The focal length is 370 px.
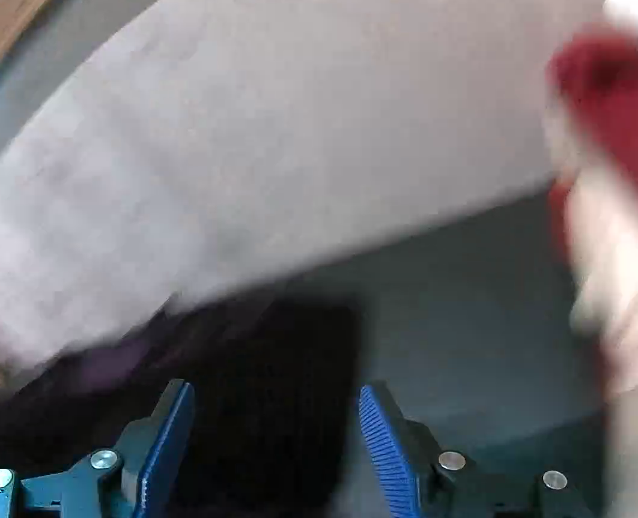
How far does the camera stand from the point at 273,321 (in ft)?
0.859

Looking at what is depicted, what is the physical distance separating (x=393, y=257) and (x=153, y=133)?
0.204 metres

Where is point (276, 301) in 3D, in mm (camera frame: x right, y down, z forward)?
(-33, 32, 277)

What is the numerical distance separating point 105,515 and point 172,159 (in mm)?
272

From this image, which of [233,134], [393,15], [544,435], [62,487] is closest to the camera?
[62,487]

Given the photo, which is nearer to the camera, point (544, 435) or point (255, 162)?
point (544, 435)

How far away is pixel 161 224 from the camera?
320 mm

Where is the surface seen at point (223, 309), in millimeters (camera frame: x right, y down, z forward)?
(-81, 43, 304)

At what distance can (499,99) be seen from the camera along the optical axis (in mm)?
217

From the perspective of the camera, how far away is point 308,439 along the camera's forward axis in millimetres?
178

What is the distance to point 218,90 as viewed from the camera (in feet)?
0.759

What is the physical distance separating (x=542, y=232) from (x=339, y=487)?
193 millimetres

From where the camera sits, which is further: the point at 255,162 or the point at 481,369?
the point at 255,162

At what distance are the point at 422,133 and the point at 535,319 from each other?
14.8cm

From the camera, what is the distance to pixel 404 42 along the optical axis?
0.201 meters

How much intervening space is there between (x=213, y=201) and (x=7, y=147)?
0.717 ft

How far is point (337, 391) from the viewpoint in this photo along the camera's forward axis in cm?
19.4

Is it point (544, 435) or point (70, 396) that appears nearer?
point (544, 435)

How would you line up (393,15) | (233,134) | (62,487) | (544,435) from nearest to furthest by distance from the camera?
(62,487)
(544,435)
(393,15)
(233,134)

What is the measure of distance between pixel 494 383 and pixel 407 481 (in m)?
0.109

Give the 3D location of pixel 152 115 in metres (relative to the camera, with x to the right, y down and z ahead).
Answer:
(-0.123, -0.111, 0.243)

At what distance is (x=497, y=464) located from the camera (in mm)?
129

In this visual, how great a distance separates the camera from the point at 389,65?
213mm
